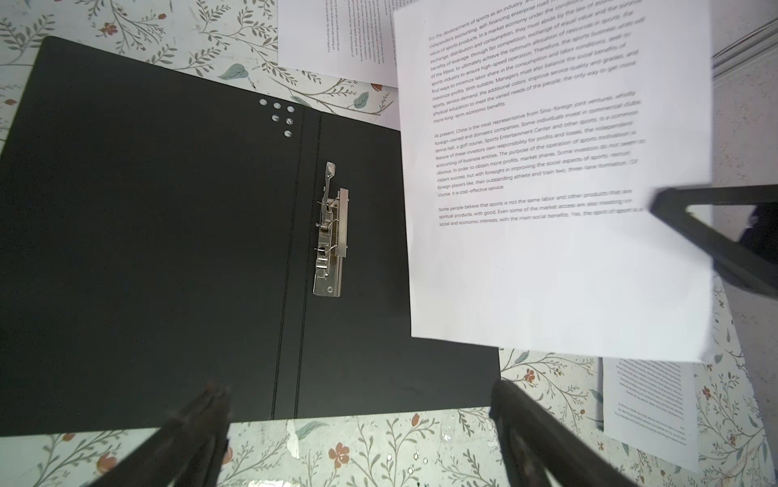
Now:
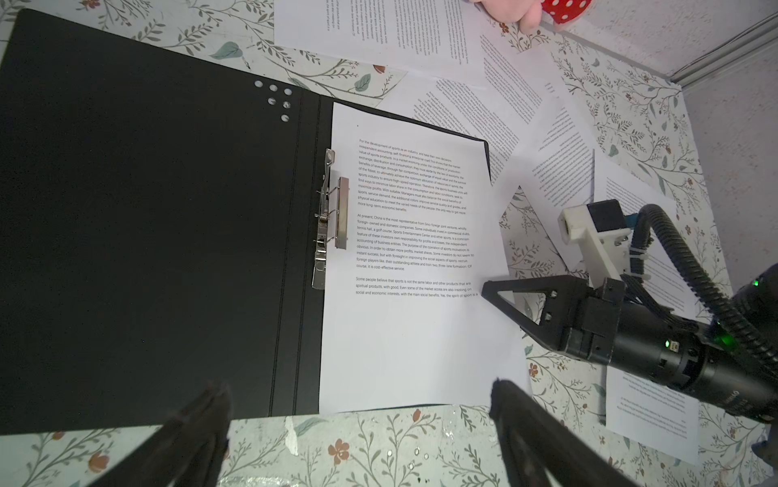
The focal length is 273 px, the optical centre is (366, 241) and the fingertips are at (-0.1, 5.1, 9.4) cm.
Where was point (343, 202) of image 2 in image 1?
[343, 213]
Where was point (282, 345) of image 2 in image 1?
[284, 349]
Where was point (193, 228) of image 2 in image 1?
[199, 236]
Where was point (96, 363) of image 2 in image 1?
[106, 366]
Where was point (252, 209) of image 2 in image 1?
[256, 218]
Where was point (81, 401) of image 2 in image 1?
[91, 403]
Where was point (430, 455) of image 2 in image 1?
[429, 460]
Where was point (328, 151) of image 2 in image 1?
[328, 164]
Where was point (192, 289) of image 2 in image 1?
[198, 295]
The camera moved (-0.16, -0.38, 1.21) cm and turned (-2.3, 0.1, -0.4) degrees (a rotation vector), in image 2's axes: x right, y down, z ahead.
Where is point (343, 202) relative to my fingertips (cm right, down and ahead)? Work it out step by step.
In image 1: (343, 213)
Lens distortion: small
Corrected for the turn = (343, 213) rotated by (2.3, -0.1, 0.4) degrees = (343, 202)
Shift in x = 343 − 343 = 0 px, too small to triangulate
Depth by eye ≈ 27.5 cm
Right of the camera ≈ -2.3 cm
Down from the camera ≈ -3.7 cm
Offset = (right, down, depth) − fingertips = (-2.3, -3.7, 27.5) − (-0.1, 5.1, 9.4) = (-2.2, -8.8, 18.1) cm
Would the fingertips close on that exact spot? no
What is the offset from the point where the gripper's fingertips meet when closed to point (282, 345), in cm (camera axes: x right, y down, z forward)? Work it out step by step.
In image 1: (284, 349)
Lens distortion: small
Corrected for the turn = (284, 349) rotated by (2.3, -0.1, 0.4) degrees = (284, 336)
Shift in y = 336 − 345 = -9 px, too small to triangulate
Depth by eye ≈ 24.6 cm
Right of the camera ≈ -7.5 cm
Down from the camera ≈ 8.7 cm
Offset = (right, down, depth) − fingertips = (-7.5, 8.7, 24.6) − (-0.1, 5.1, 9.4) = (-7.4, 3.6, 15.2) cm
Would the fingertips close on that exact spot? no
